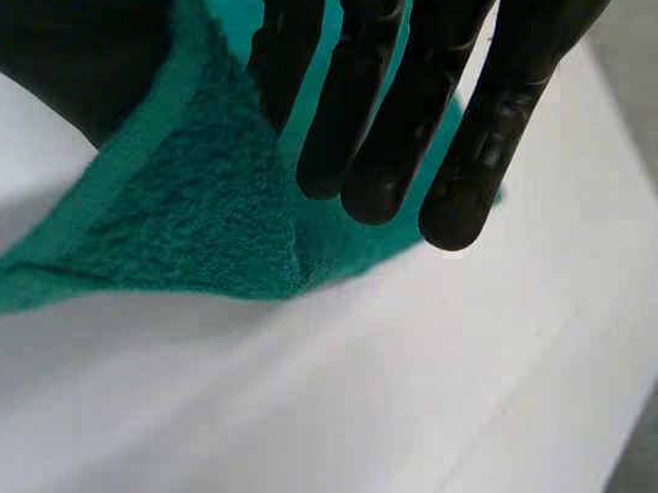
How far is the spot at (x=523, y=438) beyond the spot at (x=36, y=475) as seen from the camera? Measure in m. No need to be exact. 0.18 m.
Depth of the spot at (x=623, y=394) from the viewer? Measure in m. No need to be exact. 0.49 m.
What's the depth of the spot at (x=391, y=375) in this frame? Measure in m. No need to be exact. 0.30 m.
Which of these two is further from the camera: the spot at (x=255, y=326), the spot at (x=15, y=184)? The spot at (x=255, y=326).
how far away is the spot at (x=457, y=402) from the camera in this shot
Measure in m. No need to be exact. 0.33 m.
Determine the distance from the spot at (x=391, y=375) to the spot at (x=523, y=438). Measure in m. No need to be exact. 0.14 m.
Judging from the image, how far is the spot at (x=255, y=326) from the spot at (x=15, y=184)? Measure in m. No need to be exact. 0.13 m.
